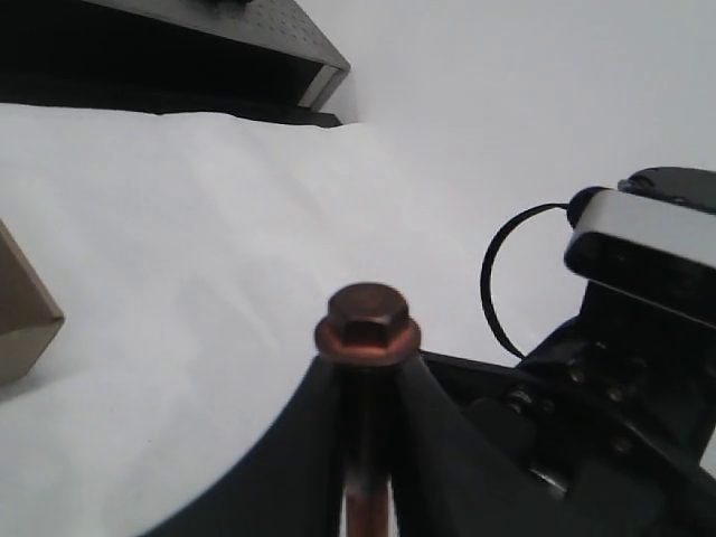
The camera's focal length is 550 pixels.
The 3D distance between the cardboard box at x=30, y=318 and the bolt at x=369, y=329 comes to 217 millimetres.
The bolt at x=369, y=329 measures 18 millimetres across.
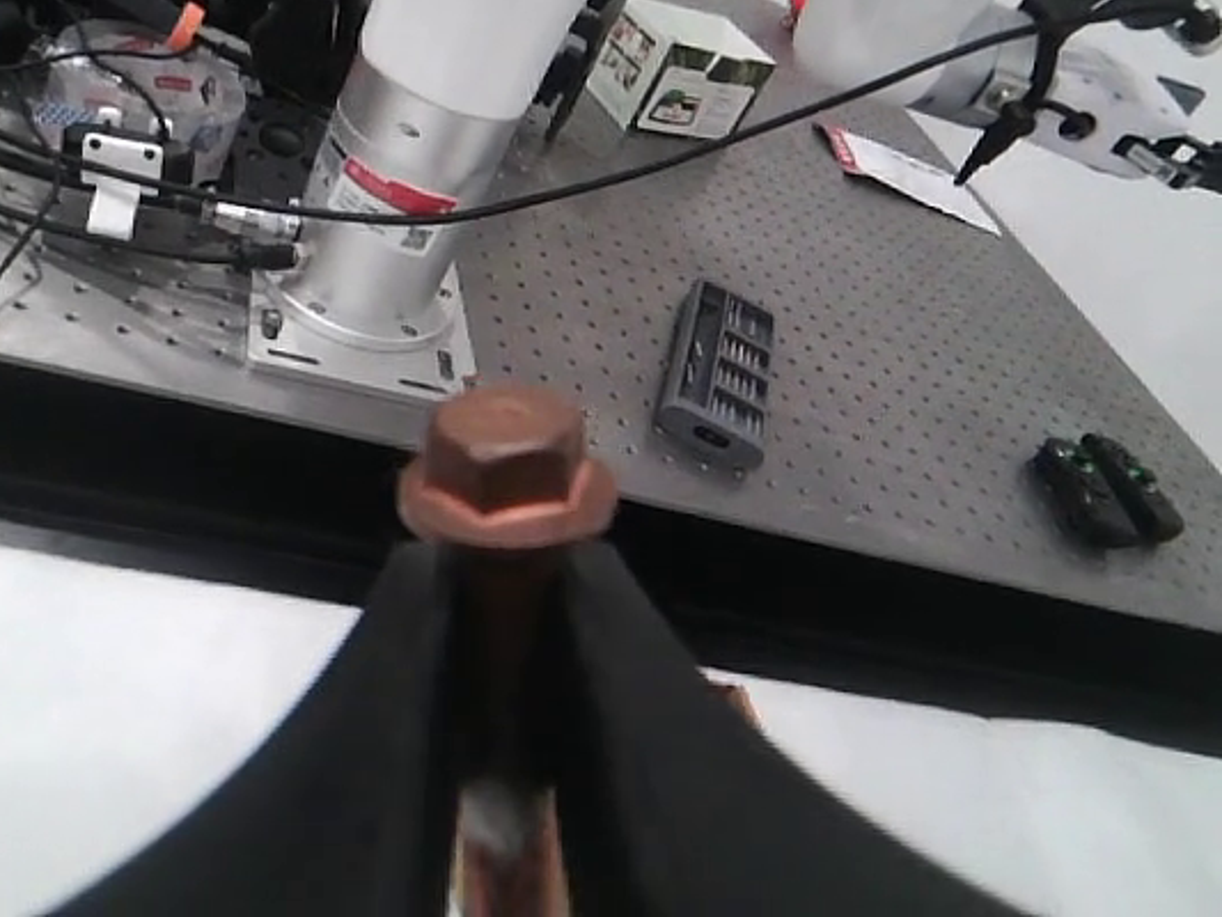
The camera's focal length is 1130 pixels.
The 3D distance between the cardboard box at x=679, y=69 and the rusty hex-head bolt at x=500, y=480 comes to 987 millimetres.
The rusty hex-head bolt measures 19 millimetres across.
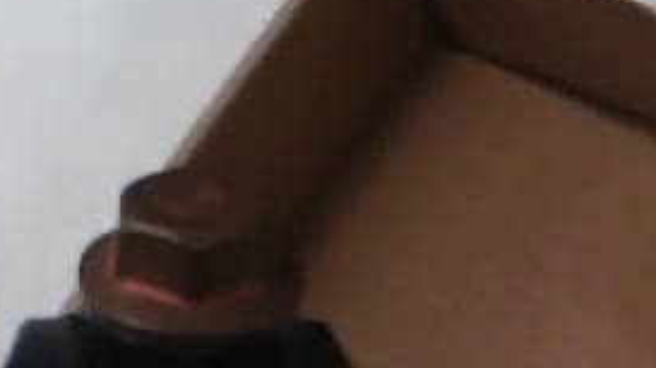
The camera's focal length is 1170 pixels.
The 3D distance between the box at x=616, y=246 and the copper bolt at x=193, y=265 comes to 148 millimetres.
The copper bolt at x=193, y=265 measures 19 millimetres across.
